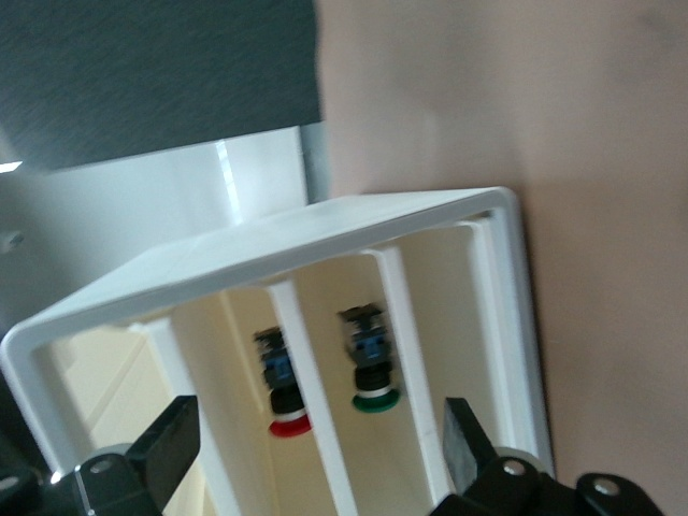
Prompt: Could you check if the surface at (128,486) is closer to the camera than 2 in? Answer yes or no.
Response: No

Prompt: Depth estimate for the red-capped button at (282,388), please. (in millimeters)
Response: Approx. 308 mm

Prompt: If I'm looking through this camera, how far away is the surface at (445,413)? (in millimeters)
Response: Approx. 149 mm

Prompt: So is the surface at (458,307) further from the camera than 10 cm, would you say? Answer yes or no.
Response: Yes

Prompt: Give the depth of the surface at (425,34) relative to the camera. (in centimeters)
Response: Approx. 32.6 cm

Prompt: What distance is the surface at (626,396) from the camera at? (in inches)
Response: Approx. 8.9 in

